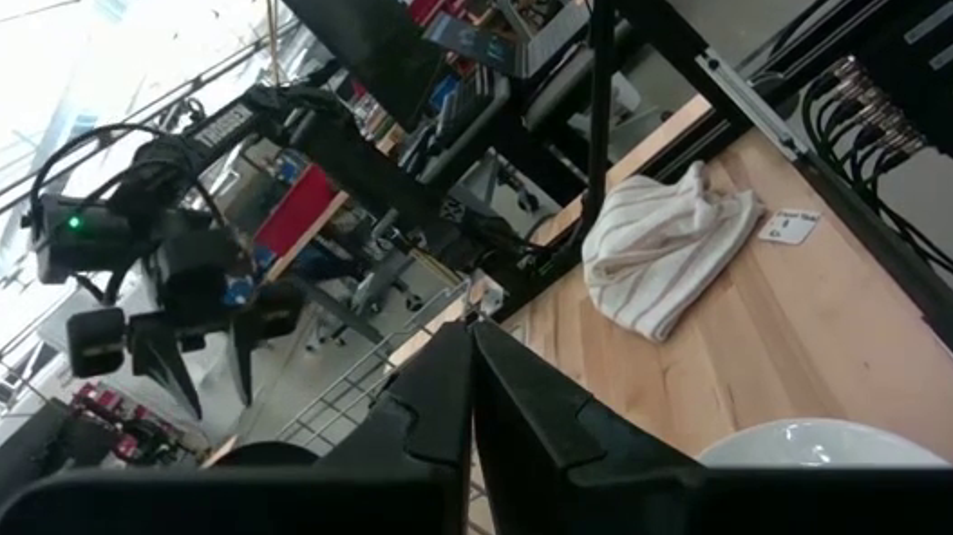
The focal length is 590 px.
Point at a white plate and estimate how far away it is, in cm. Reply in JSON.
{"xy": [792, 443], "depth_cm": 36.3}
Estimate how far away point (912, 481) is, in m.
0.04
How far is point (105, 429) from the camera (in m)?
3.05
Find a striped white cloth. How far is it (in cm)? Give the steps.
Pixel: (668, 237)
Edge pixels: (601, 312), (706, 180)
Span in pixels = √((706 - 601)² + (312 - 180)²) = 169 px
Real span ≈ 17.1 cm
Depth = focal length · real span / span in pixels = 590 · 17.1 / 169 = 59.7 cm
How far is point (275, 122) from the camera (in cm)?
73.7
